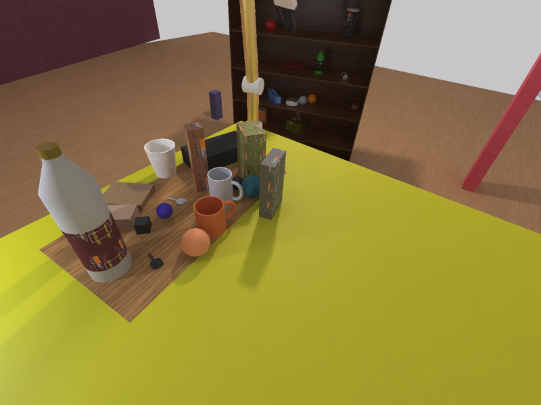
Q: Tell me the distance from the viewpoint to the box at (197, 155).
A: ~783 millimeters
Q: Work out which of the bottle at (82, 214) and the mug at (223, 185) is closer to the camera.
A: the bottle
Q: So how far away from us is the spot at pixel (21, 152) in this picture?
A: ~2139 millimeters
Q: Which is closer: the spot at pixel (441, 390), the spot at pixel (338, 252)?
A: the spot at pixel (441, 390)
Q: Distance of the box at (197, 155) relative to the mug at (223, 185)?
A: ~117 millimeters
